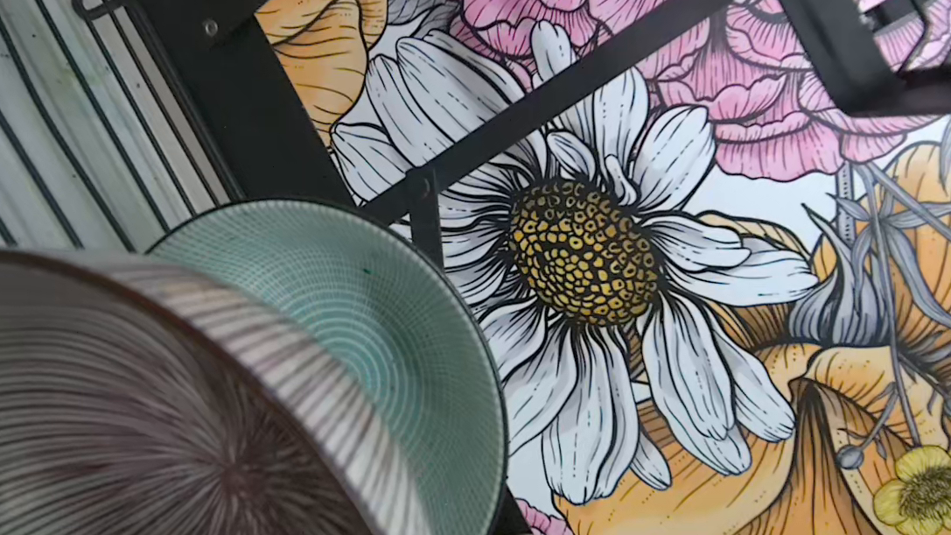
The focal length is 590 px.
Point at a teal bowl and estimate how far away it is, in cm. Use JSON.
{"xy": [332, 269], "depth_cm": 15.5}
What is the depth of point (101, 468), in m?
0.12
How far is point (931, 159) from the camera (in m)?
0.33
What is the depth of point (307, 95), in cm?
40.1
